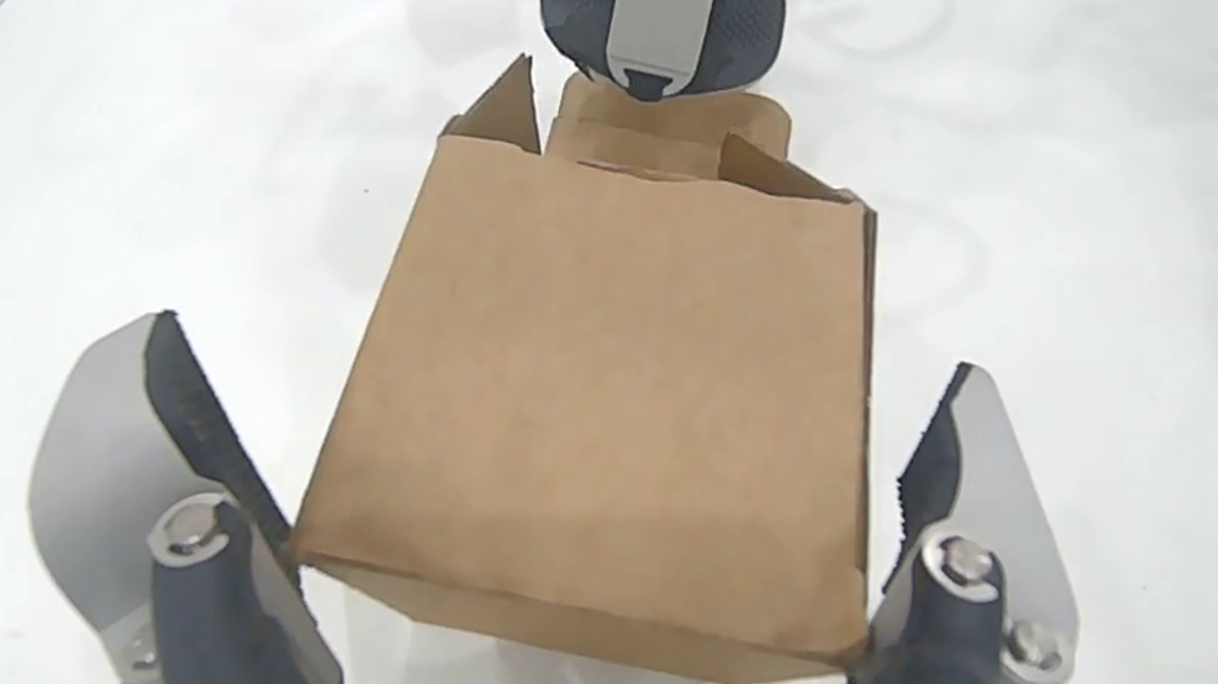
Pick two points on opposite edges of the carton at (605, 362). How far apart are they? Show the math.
Physical size ≈ 8.0 cm
Edges: (371, 314), (868, 417)
Size in pixels = √((868 - 371)² + (417 - 314)²) = 508 px
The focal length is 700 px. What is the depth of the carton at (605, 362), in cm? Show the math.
Distance from the camera = focal length × physical size / size in pixels = 700 × 8.0 / 508 = 11.0 cm
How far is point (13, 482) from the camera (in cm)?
18.0
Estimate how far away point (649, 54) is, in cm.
15.2
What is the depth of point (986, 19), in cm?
27.5
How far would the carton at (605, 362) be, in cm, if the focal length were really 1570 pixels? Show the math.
Distance from the camera = focal length × physical size / size in pixels = 1570 × 8.0 / 508 = 24.7 cm
